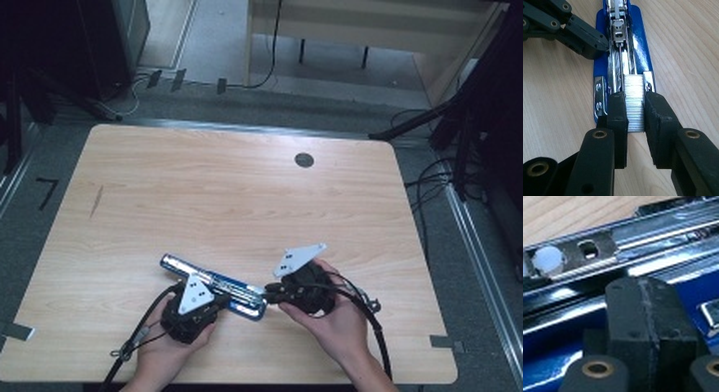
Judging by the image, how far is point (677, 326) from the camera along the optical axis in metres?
0.07

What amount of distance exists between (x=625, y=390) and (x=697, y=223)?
0.07 meters

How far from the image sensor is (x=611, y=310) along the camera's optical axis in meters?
0.08

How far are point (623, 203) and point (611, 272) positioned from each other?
0.228 ft

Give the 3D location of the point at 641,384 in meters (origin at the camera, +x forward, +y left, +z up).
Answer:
(0.072, -0.004, -0.017)

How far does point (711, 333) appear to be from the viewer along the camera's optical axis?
4.50 inches

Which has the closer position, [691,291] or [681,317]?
[681,317]

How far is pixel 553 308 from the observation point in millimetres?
102

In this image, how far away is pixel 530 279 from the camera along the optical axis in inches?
3.77

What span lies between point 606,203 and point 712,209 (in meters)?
0.05

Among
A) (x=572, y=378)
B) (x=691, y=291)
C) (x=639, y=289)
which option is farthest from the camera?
(x=691, y=291)

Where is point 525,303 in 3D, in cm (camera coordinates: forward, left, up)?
(9.5, 2.4, -0.2)

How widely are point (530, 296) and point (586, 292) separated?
0.02 meters

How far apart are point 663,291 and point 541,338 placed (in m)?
0.04

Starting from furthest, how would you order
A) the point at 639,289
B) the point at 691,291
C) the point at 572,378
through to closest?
the point at 691,291 > the point at 639,289 > the point at 572,378

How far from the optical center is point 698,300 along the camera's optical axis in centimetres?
11.7

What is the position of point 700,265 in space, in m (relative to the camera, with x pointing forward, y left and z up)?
(0.115, -0.023, 0.008)

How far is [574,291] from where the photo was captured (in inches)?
3.97

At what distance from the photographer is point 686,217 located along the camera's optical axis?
0.12 metres

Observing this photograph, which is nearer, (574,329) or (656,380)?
(656,380)

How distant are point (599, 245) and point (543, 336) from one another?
0.095 feet

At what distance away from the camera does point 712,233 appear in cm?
11.9

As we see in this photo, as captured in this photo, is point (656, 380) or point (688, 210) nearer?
point (656, 380)
